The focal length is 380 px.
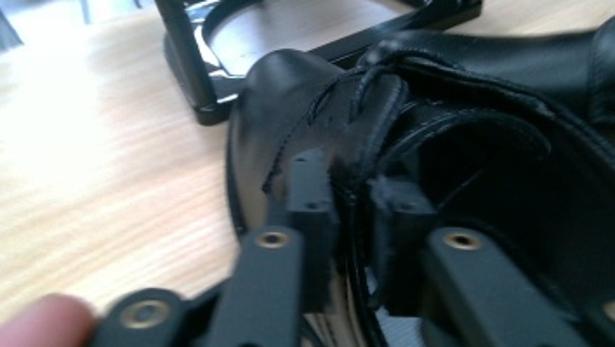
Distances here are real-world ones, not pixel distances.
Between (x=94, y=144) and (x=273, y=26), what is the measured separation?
199 mm

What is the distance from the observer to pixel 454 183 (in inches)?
5.16

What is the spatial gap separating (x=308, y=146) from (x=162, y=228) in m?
0.125

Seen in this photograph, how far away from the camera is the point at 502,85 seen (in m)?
0.095

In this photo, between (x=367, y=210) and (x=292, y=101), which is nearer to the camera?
(x=367, y=210)

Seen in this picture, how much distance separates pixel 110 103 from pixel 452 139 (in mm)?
292

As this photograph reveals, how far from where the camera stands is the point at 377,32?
31.4 centimetres

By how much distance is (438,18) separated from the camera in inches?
12.68

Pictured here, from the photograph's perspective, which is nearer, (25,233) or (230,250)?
(230,250)

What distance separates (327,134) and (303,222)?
46mm

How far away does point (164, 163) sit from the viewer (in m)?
0.254

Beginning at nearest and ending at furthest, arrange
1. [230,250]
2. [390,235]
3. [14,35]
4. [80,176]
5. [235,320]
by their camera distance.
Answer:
[235,320]
[390,235]
[230,250]
[80,176]
[14,35]

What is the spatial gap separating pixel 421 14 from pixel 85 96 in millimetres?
302

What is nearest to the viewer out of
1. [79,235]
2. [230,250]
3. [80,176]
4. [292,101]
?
[292,101]

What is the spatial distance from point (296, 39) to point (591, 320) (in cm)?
33.0

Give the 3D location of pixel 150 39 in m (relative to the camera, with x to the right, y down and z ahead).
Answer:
(-0.164, -0.141, 0.393)

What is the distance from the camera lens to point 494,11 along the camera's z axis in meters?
0.338

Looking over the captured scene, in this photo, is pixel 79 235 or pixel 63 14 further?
pixel 63 14

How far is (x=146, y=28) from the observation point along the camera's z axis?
41.3 centimetres

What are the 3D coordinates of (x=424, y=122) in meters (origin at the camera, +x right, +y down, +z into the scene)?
(0.029, -0.013, 0.094)

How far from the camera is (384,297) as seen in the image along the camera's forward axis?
8.1 cm

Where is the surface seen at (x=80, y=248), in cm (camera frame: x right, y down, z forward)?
(-12.9, 4.3, 21.3)

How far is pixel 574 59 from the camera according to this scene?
154 millimetres
